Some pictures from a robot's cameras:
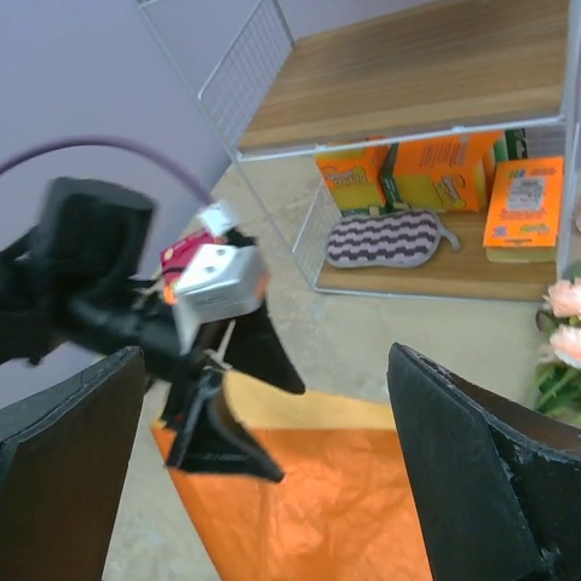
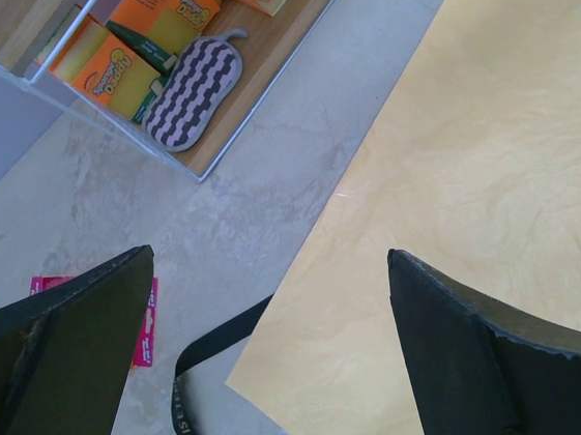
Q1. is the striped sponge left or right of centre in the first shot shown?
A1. right

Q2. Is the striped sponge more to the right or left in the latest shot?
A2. left

